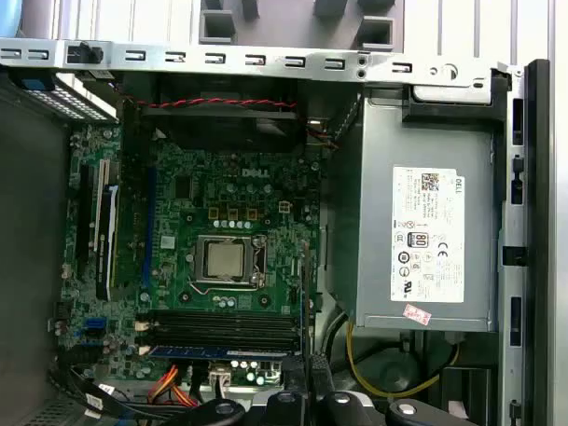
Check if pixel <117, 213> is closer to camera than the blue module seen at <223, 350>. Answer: yes
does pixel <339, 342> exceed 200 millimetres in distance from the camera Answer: yes
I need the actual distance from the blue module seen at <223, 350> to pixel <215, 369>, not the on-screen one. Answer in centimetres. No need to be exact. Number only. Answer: 2
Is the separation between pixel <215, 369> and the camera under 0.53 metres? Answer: yes
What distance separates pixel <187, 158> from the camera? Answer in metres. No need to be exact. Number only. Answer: 0.36
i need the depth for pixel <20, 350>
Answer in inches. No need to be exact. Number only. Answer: 12
